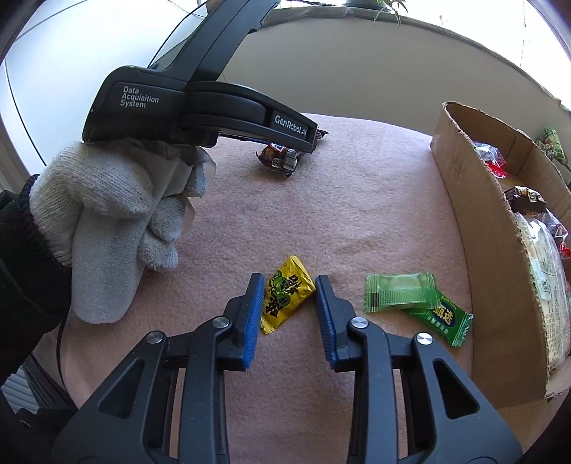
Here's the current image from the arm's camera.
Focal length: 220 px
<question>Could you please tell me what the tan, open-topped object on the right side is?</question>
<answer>A cardboard box</answer>
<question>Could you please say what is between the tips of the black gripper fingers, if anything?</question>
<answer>A small yellow packet</answer>
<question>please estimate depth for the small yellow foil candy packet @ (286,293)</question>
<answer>Roughly 116 mm.</answer>
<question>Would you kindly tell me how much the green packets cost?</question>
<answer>I'm sorry, but I can't tell the price of the green packets from the photo.</answer>
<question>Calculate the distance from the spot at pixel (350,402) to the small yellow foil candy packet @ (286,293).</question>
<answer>Roughly 70 mm.</answer>
